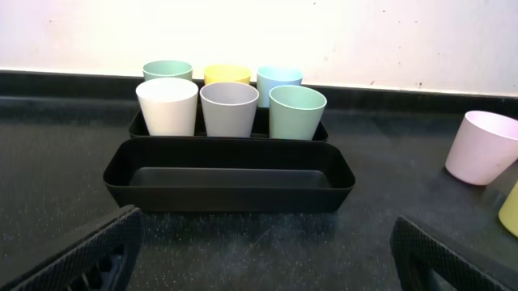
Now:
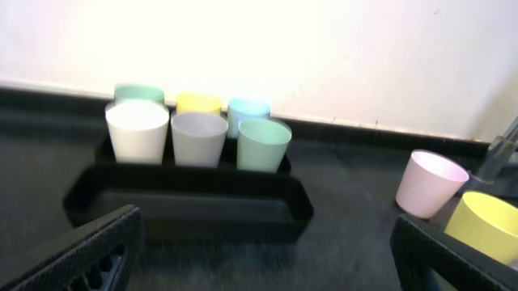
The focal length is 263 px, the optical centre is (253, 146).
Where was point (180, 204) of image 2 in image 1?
[215, 176]
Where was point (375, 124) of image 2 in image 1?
[419, 87]
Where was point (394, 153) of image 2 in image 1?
[442, 117]
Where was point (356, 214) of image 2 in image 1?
[401, 182]
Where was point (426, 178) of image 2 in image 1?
[485, 140]
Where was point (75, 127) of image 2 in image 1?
[111, 107]
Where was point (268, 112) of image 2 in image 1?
[299, 79]
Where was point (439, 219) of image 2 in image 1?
[498, 186]
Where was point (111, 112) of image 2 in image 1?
[140, 87]
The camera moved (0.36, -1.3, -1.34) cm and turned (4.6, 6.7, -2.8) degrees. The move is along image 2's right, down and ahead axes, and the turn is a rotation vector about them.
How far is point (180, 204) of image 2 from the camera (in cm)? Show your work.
In image 1: (215, 176)
Lens distortion: small
With the camera's turn undone = (215, 176) rotated by (-4.6, -6.7, 2.8) degrees = (180, 196)
Shift in y = 196 − 204 = -8 px, too small to triangulate
Estimated depth ≈ 33.0 cm
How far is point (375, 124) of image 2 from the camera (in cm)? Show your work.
In image 1: (419, 87)
Lens distortion: small
With the camera's turn undone = (419, 87) rotated by (-4.6, -6.7, 2.8) degrees = (379, 119)
Shift in y = 119 − 124 = -5 px, too small to triangulate
Estimated depth ≈ 56.3 cm
